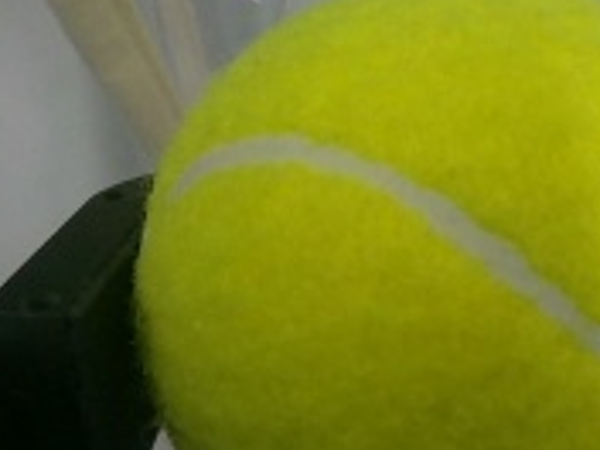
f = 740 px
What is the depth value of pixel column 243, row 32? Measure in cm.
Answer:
24.3 cm.
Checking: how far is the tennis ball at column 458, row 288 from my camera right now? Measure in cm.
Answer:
6.0 cm.
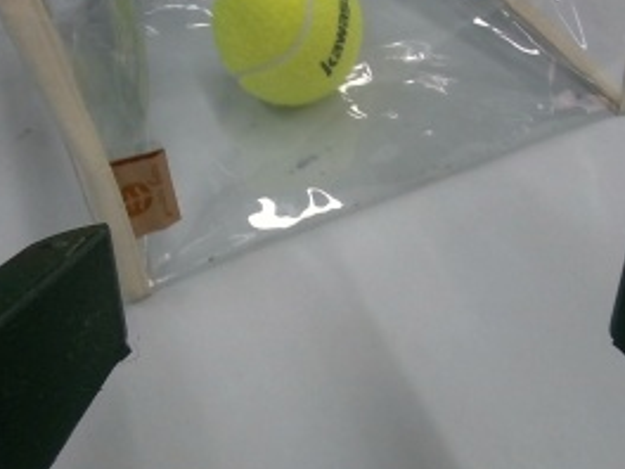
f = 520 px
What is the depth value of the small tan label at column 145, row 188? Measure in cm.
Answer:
16.8 cm.
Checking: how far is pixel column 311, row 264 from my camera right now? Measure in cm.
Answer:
20.2 cm.
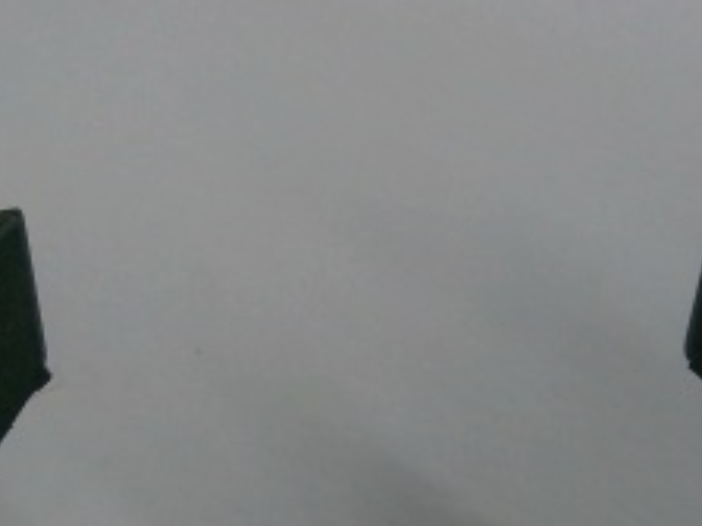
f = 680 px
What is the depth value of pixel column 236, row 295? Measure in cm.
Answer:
18.3 cm.
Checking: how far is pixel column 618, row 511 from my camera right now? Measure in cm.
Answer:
14.7 cm.
